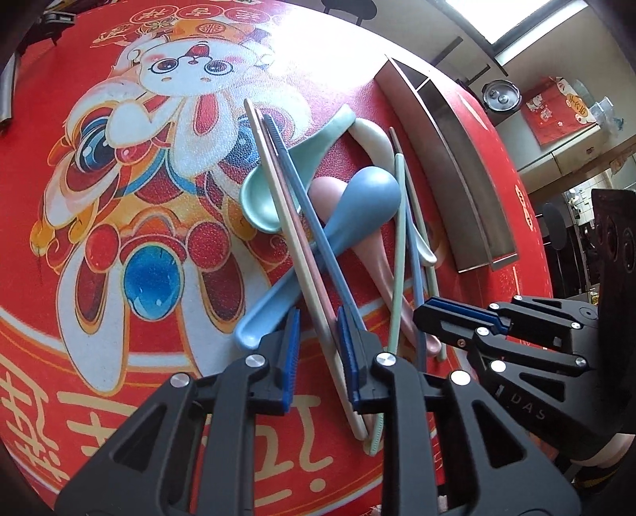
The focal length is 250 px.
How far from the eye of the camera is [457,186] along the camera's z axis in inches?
7.51

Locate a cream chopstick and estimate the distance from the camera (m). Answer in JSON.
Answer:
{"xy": [278, 206], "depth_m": 0.123}

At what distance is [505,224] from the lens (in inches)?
8.68

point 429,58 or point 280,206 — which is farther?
point 429,58

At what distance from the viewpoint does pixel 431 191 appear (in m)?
0.23

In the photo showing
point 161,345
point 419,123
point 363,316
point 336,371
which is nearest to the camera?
point 161,345

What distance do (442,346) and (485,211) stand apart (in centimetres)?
17.9

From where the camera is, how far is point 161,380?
9.3 cm

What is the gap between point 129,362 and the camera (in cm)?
8.8

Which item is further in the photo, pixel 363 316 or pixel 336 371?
pixel 363 316

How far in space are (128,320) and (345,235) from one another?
0.13m

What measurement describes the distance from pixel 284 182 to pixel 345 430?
0.501ft

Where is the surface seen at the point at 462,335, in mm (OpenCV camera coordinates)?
(78, 44, 111)

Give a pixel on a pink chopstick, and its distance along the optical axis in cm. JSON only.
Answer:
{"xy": [296, 222], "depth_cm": 12.7}

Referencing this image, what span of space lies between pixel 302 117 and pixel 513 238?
0.847 ft

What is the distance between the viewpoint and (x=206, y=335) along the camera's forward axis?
11.1 centimetres

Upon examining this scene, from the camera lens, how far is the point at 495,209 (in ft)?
0.75

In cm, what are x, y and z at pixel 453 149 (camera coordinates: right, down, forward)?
(18.0, -14.0, 26.6)

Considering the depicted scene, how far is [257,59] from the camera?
0.18m
